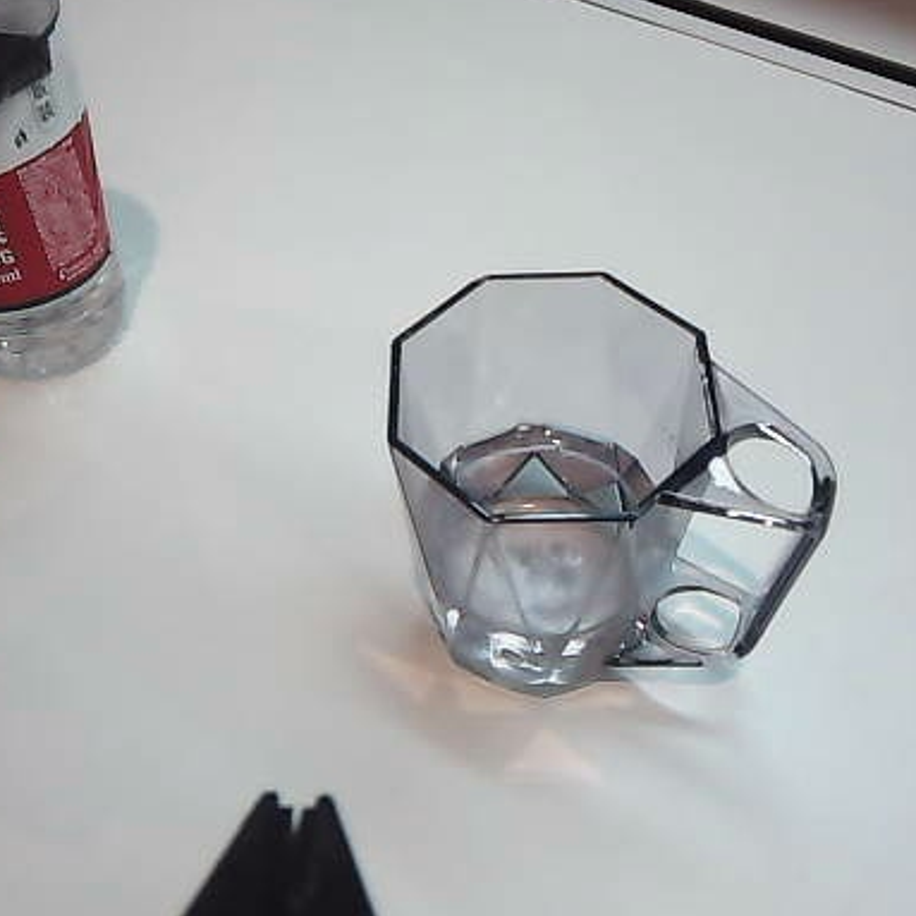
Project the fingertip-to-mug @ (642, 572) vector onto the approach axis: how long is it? 0.154 m.
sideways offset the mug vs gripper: Right by 0.066 m.
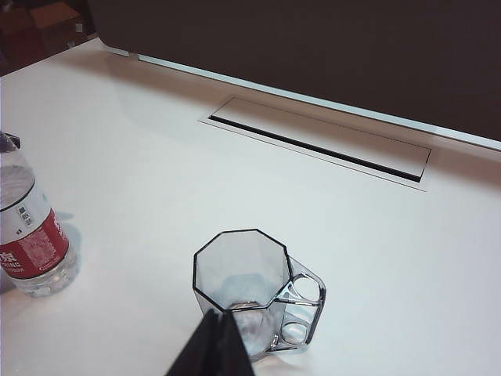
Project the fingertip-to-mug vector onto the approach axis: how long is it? 0.188 m.
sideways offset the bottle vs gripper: Left by 0.201 m.
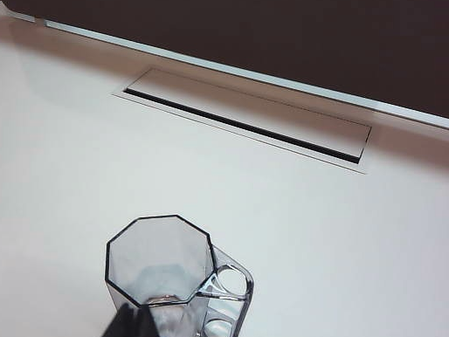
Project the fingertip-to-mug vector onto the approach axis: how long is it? 0.187 m.
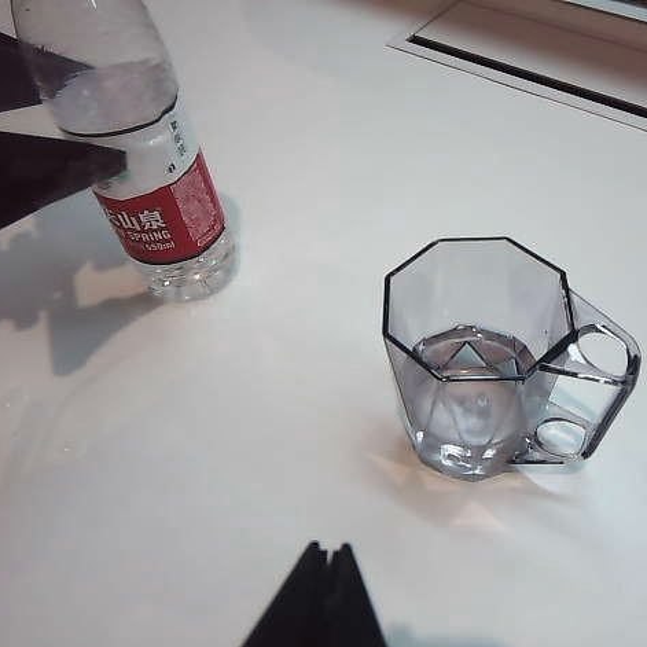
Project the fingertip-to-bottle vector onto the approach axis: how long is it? 0.238 m.
